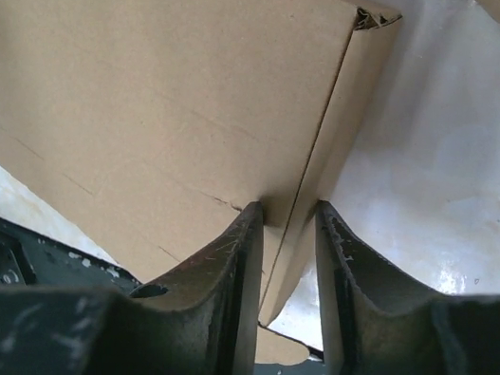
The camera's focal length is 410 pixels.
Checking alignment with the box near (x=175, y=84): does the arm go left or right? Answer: Left
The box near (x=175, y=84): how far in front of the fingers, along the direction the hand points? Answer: Around 33 millimetres
